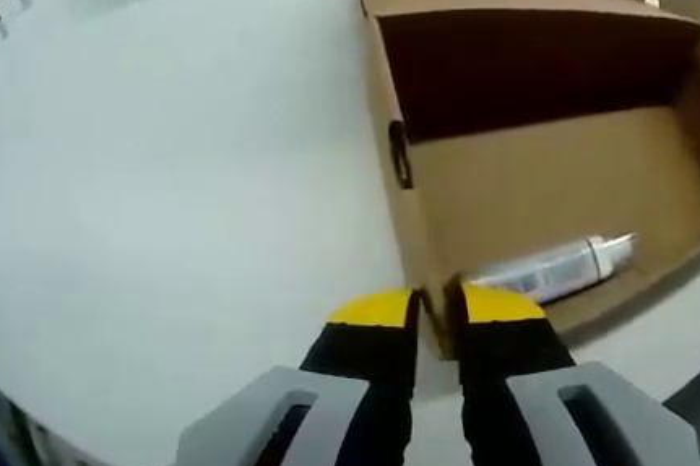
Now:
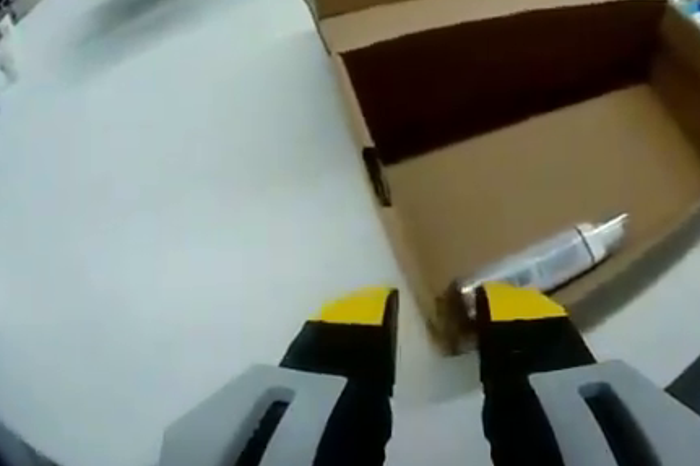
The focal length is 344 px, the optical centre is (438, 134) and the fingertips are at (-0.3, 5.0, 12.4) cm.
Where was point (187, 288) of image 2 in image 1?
[185, 244]
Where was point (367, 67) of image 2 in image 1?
[402, 38]
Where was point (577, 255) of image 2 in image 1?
[584, 267]
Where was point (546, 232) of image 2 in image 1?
[558, 239]
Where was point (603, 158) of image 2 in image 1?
[620, 173]
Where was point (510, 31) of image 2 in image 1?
[551, 28]
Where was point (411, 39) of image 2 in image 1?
[451, 17]
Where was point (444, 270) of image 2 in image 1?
[451, 262]
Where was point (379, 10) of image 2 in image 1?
out of view
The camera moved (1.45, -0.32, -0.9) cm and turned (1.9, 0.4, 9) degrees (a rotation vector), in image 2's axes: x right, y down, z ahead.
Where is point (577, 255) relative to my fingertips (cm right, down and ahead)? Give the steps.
Match in image 1: (584, 267)
Lens distortion: too large to triangulate
Depth by eye ≈ 17.8 cm
Right of the camera ≈ 8.0 cm
Down from the camera ≈ 7.0 cm
Offset = (right, down, depth) - fingertips = (8.0, 7.0, 17.8) - (-0.3, 5.0, 12.4) = (8.3, 2.0, 5.4) cm
Would the fingertips close on that exact spot? no
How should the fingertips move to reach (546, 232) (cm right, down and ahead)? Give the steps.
Match in image 1: (558, 239)
Lens distortion: too large to triangulate
Depth by eye ≈ 21.2 cm
Right of the camera ≈ 7.2 cm
Down from the camera ≈ 6.4 cm
Offset = (right, down, depth) - fingertips = (7.2, 6.4, 21.2) - (-0.3, 5.0, 12.4) = (7.5, 1.4, 8.8) cm
Would the fingertips close on that exact spot? no
